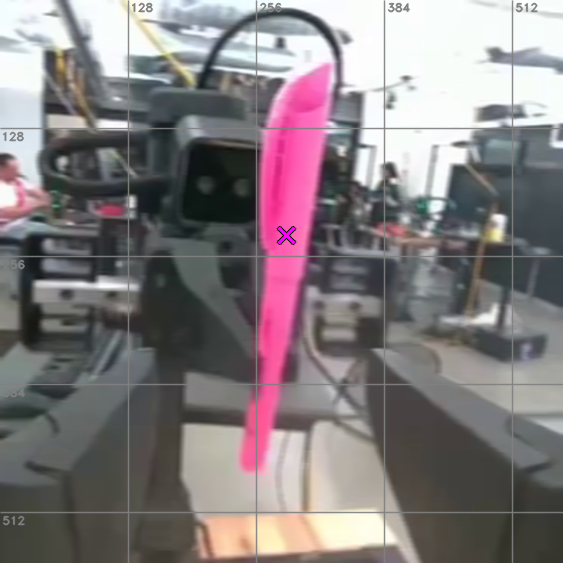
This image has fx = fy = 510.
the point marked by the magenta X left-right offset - 11 mm to the right
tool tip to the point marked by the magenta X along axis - 55 mm
